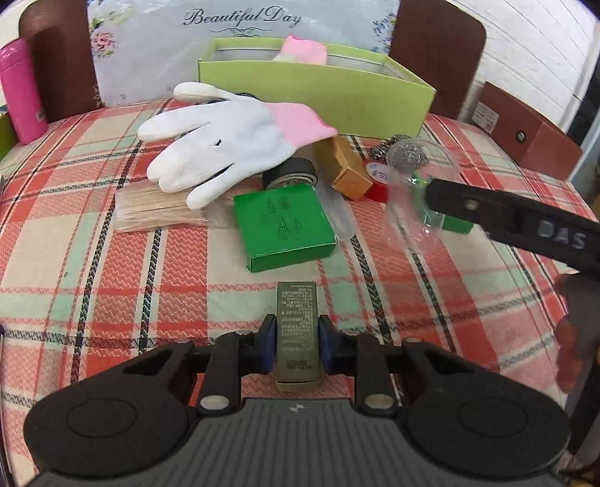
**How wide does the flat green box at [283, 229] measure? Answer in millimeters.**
64mm

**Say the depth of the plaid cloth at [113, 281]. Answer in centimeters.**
16.8cm

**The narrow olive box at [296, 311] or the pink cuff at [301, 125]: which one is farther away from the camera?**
The pink cuff

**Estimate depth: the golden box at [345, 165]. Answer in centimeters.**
22.4cm

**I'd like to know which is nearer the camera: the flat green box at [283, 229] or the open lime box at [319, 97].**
The flat green box

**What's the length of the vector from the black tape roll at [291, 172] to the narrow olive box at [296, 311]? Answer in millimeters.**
119mm

